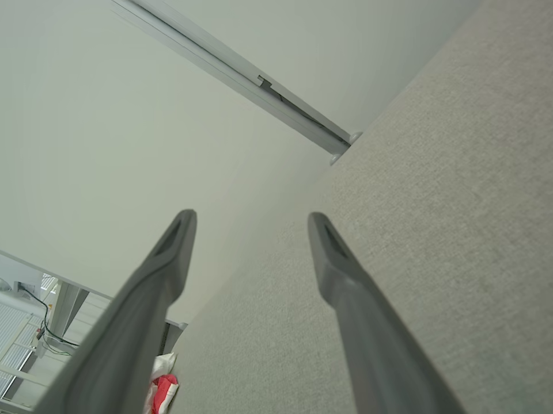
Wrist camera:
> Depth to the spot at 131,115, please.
65 cm
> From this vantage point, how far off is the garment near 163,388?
49 cm
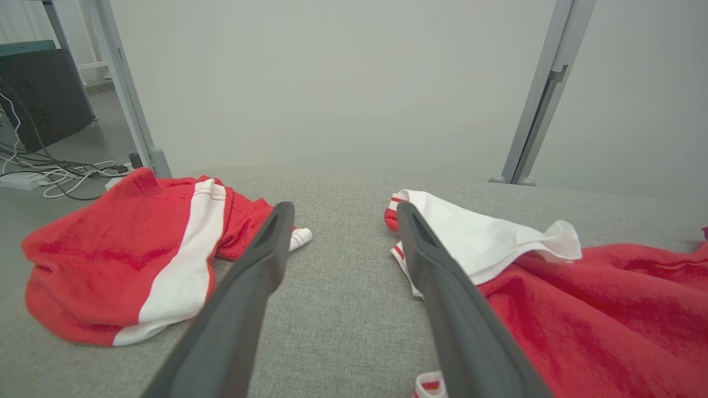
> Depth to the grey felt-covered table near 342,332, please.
18 cm
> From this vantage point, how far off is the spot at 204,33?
61 cm
